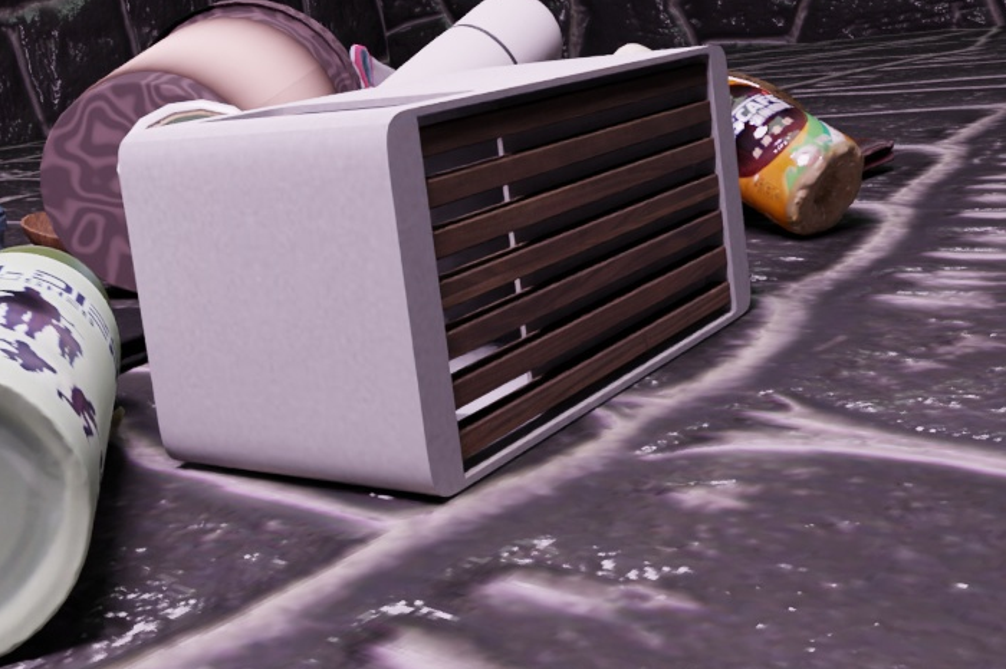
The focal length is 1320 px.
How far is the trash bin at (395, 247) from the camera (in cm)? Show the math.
Edge pixels: (132, 262), (749, 266)
Physical span ≈ 23.3 cm
Span in the image = √((749 − 132)² + (266 − 262)²) = 617 px
Depth = focal length × physical span / span in the image = 1320 × 23.3 / 617 = 49.8 cm
